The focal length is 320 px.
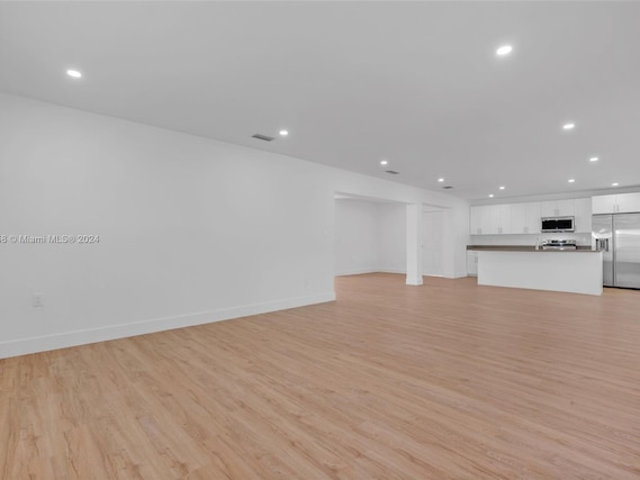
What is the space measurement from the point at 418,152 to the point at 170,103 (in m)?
3.77

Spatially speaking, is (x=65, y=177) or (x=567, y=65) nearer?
(x=567, y=65)

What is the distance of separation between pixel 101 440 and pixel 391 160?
5.45 metres

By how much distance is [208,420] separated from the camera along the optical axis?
2089 mm

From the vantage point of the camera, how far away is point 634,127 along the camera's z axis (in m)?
4.21

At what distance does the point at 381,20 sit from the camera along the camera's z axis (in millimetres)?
2188

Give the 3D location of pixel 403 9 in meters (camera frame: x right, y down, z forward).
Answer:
(0.54, -1.49, 2.08)

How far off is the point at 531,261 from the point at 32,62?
940cm

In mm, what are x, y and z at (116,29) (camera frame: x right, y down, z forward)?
(-1460, -1508, 2279)

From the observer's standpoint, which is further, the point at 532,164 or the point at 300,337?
the point at 532,164

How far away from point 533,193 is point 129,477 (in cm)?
1123

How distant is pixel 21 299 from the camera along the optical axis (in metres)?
3.33

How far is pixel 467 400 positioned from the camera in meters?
2.37

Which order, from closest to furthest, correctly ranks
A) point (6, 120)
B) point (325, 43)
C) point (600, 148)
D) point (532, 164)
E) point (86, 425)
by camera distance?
point (86, 425), point (325, 43), point (6, 120), point (600, 148), point (532, 164)

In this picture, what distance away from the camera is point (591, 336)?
13.1 ft

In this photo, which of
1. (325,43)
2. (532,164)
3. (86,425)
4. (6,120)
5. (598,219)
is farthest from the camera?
(598,219)

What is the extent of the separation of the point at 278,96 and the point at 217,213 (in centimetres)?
216

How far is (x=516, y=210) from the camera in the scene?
10.1 m

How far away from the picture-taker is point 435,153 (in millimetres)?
5422

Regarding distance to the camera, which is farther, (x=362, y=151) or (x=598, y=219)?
(x=598, y=219)

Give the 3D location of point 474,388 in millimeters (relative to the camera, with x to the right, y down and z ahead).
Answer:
(1222, 1178, 2571)

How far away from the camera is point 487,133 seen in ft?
14.5

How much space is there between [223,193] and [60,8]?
2.94 metres
